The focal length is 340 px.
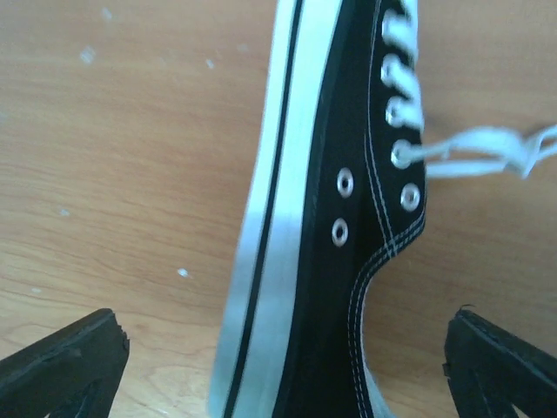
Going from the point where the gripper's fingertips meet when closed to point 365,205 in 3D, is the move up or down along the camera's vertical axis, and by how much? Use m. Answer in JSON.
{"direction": "up", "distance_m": 0.035}

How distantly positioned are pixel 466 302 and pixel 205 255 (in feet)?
0.45

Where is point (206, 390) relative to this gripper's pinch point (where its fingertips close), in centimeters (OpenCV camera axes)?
(-3.8, 5.9, 7.7)

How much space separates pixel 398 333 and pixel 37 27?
1.132ft

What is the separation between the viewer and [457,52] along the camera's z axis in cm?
20.4

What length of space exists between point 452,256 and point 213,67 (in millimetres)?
189

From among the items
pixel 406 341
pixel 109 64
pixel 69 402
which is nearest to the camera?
pixel 69 402

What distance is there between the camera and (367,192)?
117 millimetres

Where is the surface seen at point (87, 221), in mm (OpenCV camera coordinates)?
(-121, 8, 214)

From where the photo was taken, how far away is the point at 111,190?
21.7 centimetres

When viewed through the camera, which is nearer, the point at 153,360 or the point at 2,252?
the point at 153,360

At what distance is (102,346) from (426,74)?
0.21m

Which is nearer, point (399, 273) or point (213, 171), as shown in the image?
point (399, 273)

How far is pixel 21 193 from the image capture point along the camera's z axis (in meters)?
0.23

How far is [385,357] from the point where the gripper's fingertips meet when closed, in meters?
0.09

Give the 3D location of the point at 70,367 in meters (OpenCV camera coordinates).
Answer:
(-0.044, 0.034, 0.071)

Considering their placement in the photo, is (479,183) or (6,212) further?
(6,212)

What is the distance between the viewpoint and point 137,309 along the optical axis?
19.2 cm

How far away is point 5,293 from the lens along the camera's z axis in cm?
20.8

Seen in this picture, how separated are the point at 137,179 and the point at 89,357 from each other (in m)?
0.15

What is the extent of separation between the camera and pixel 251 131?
0.694 feet

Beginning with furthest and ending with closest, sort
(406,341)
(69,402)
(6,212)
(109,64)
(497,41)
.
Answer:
(109,64), (6,212), (497,41), (406,341), (69,402)

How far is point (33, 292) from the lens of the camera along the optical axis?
20.6 cm

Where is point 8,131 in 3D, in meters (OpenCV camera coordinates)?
(-0.198, -0.057, 0.247)

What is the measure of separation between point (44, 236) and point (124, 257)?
0.06 metres

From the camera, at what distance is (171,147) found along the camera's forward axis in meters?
0.22

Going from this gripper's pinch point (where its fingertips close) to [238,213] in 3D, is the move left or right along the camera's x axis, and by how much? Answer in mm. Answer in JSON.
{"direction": "left", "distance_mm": 25}
